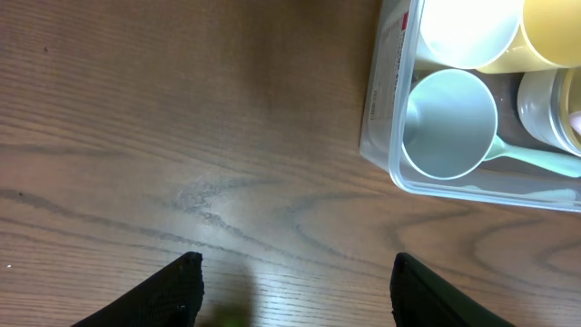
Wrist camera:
Estimate depth: the container at column 507, row 182. Use a full sentence.
=> The photo places the container at column 507, row 182 at a depth of 31.2 cm.
In order to align with the container at column 507, row 182, should the arm translate left or right? Use a full sentence.
=> Relative to the gripper, the container at column 507, row 182 is on the right.
